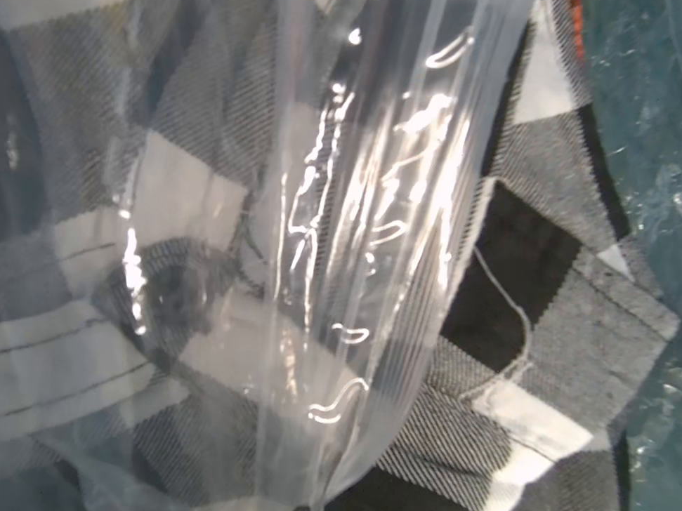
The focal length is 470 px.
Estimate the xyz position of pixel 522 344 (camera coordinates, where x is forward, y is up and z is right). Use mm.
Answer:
(126, -21, 46)

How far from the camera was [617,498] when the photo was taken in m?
0.14

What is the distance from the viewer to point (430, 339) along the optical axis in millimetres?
125

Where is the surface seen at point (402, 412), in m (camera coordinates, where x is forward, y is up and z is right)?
(0.126, -0.038, 0.015)

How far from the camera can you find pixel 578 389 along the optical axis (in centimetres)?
12.9

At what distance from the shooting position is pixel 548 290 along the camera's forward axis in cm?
12.5

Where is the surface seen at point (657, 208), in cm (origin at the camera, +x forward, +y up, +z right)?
(16.5, 1.5, 10.7)

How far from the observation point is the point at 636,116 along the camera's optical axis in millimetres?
156

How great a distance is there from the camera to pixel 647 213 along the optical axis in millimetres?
164

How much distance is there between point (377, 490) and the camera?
0.13m

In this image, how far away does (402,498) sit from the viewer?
127 millimetres

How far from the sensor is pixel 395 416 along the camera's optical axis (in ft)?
0.41
